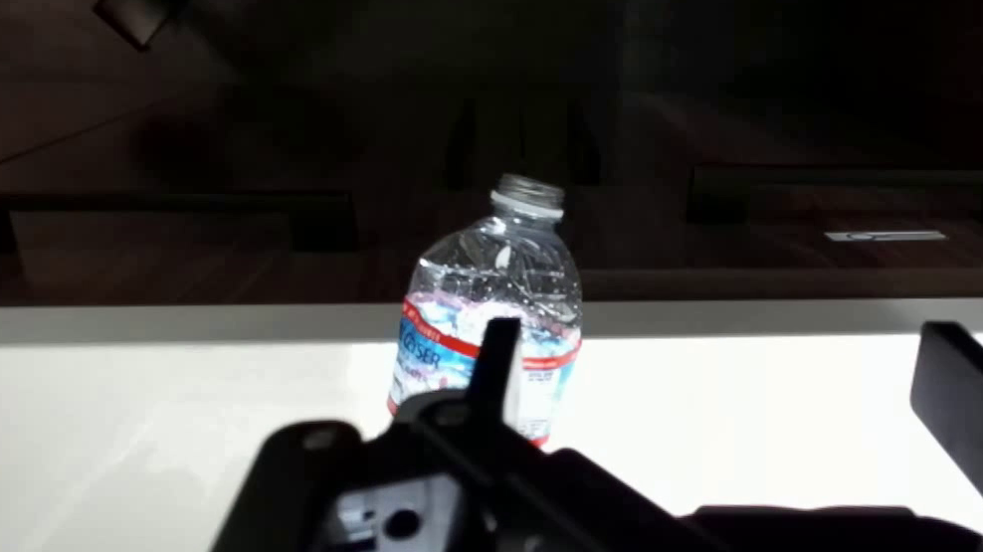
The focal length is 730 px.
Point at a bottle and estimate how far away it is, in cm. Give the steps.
Pixel: (495, 279)
Edge pixels: (409, 286), (581, 321)
Apparent span = sqrt((581 - 409)**2 + (321 - 286)**2) = 176 px
Real span ~ 6.7 cm
Depth = focal length * real span / apparent span = 730 * 6.7 / 176 = 27.8 cm
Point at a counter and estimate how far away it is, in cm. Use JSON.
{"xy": [724, 356], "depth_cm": 33.6}
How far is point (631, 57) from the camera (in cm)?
113.9
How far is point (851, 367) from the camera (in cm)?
34.7
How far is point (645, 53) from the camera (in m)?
1.14
